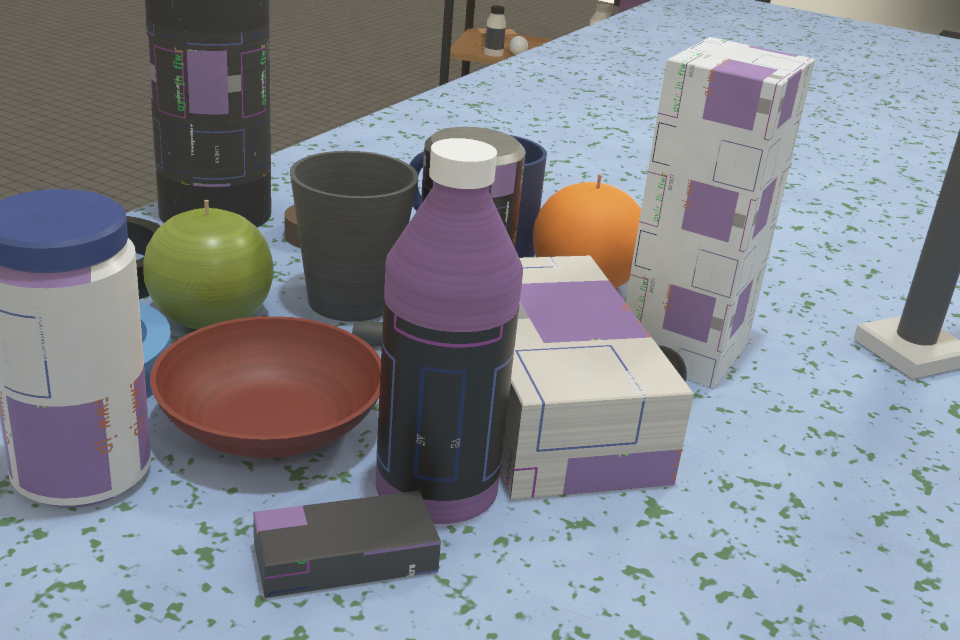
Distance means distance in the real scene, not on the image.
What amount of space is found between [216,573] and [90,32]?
3.94 meters

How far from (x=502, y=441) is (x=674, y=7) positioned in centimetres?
129.9

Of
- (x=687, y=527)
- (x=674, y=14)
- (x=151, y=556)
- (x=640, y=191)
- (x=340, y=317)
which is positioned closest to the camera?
(x=151, y=556)

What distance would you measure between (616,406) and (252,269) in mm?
253

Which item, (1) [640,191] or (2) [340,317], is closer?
(2) [340,317]

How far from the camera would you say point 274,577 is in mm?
487

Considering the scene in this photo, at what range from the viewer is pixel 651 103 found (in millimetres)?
1225

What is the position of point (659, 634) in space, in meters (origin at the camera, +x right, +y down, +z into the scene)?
(0.083, 0.145, 0.493)

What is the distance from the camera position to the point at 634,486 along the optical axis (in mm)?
587

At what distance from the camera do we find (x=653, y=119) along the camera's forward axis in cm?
117.3

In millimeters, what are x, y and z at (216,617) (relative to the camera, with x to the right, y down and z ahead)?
(-118, 133, 479)

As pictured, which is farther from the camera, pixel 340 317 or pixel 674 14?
pixel 674 14

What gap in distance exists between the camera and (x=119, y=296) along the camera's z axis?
49.5 centimetres

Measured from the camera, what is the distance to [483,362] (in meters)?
0.51

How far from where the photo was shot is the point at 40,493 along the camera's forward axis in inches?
20.67

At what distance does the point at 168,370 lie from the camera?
0.60 m

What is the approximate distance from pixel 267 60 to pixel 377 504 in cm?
40.6
